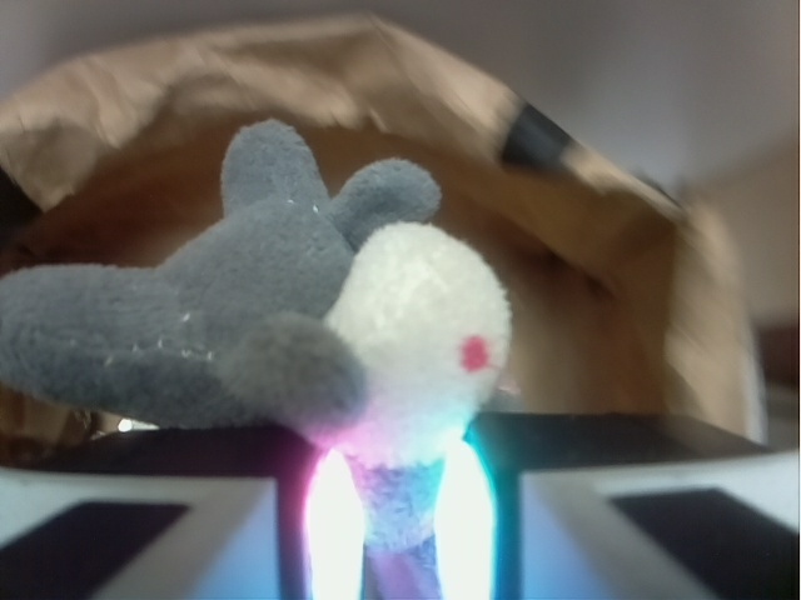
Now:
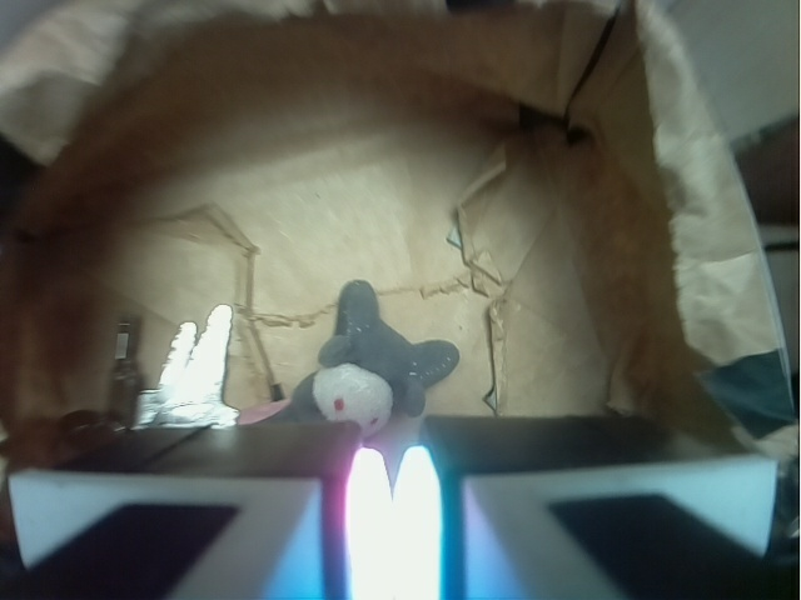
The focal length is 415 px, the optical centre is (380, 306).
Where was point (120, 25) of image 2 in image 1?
[154, 95]
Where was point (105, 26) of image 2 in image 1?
[138, 92]
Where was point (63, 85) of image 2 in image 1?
[79, 139]
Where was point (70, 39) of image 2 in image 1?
[99, 94]
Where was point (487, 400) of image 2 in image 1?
hidden
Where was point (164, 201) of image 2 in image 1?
[174, 250]
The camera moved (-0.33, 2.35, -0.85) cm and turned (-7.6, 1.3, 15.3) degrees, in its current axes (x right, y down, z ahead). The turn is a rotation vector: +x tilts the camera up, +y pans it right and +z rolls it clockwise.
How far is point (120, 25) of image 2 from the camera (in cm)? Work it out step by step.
In image 1: (154, 95)
Lens distortion: too large to triangulate
Estimated depth ≈ 9.1 cm
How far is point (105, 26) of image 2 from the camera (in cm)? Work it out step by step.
In image 1: (138, 92)
Lens distortion: too large to triangulate
Estimated depth ≈ 9.0 cm
